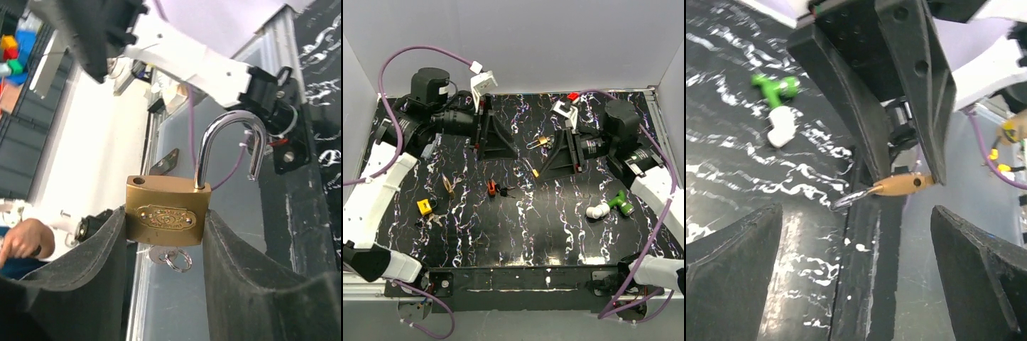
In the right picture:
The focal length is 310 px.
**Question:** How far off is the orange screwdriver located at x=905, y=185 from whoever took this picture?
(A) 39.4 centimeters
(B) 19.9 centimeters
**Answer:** (B)

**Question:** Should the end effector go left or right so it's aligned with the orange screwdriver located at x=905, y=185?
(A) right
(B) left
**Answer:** (A)

